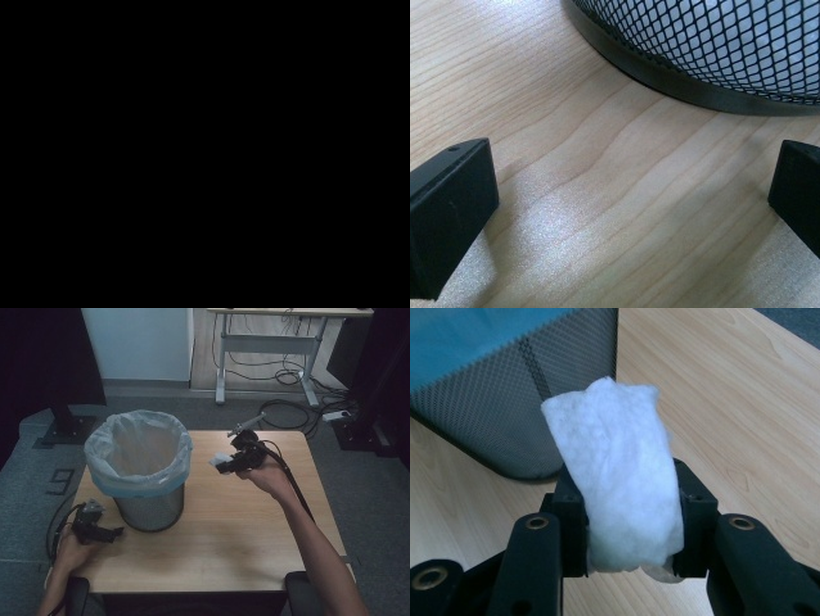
Prompt: Looking at this photo, would you say the tissue wad near x=617, y=481 is nearer to the camera than point x=544, y=469? True or false?
Response: true

Prompt: Depth reading at point x=721, y=353?
Response: 39.2 cm

Prompt: What's the z-distance of point x=633, y=457 from the camera?
Response: 8.2 cm

Prompt: Depth reading at point x=798, y=326?
Response: 122.5 cm

Prompt: Looking at this photo, what's the depth of point x=598, y=353?
Response: 21.2 cm

Prompt: Checking: how far is point x=639, y=408 from my camera right now?
Response: 9.1 cm

